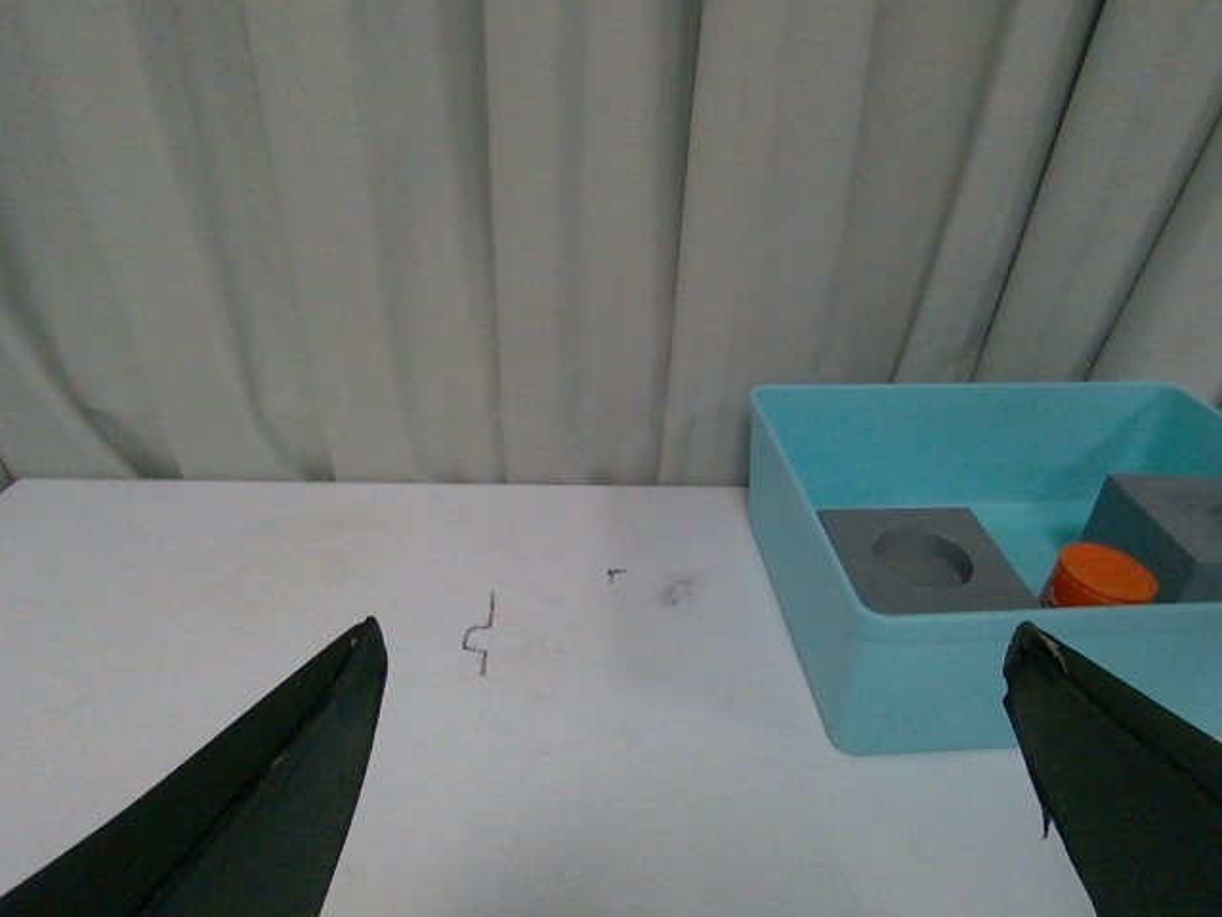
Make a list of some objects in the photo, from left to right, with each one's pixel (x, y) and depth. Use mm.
gray curtain: [568, 241]; 483 mm
gray block with hole: [896, 560]; 411 mm
orange cylinder: [1085, 574]; 392 mm
gray block with hole: [1173, 524]; 430 mm

